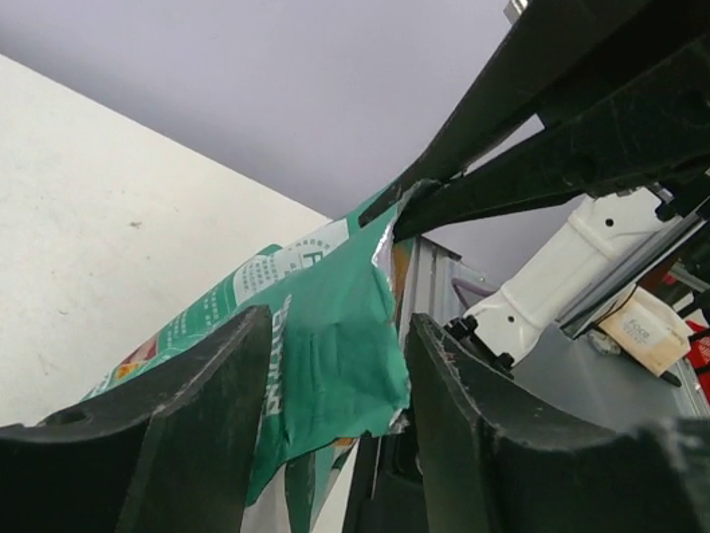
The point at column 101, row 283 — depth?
The point at column 101, row 283 sits about 53.1 cm away.
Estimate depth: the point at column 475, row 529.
Around 6.8 cm.
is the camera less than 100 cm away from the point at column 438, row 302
Yes
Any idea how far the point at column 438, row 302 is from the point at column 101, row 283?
It comes to 43.6 cm.
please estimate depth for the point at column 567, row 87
I'd estimate 13.1 cm.
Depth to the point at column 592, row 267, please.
About 44.7 cm from the camera.
